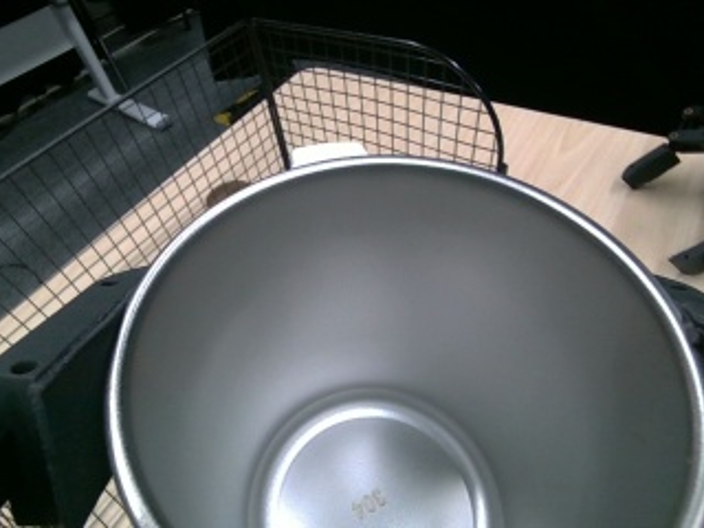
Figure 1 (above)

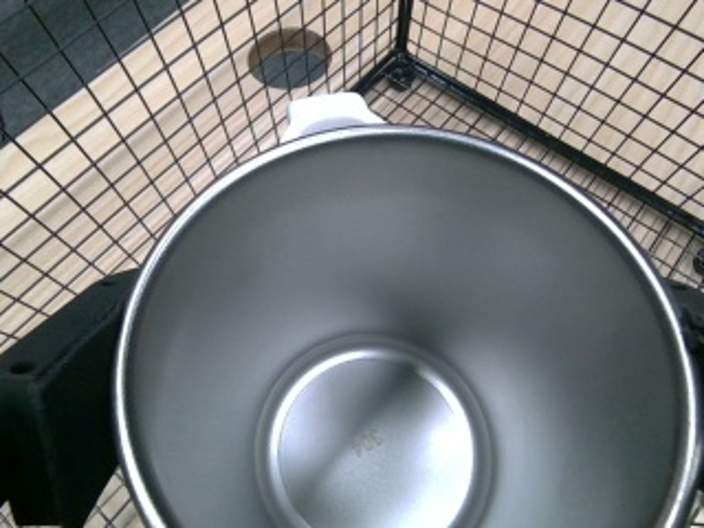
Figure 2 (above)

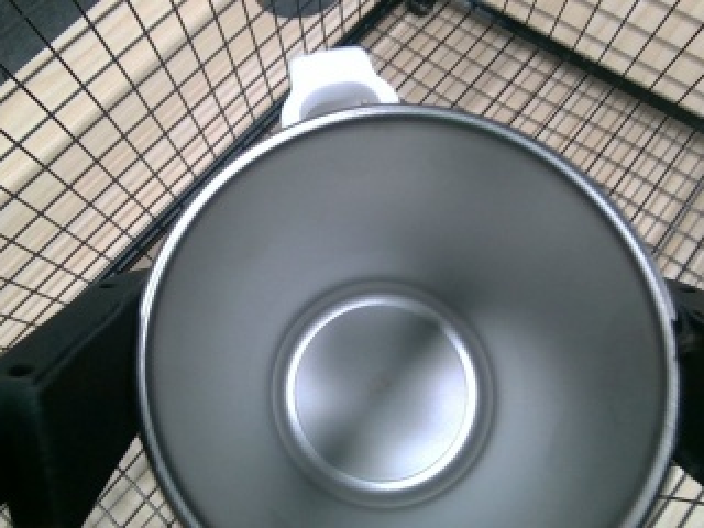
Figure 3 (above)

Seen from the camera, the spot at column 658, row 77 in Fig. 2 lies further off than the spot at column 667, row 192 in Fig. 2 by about 37mm.
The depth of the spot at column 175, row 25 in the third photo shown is 257mm.
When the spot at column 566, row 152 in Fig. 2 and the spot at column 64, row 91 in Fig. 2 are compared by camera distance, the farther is the spot at column 64, row 91 in Fig. 2.
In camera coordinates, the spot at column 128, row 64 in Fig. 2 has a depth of 292mm.
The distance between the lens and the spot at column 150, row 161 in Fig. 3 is 225mm.
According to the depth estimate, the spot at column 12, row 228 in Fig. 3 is 218mm from the camera.
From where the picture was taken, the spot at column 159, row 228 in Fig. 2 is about 240mm away.
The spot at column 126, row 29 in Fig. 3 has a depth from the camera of 258mm.
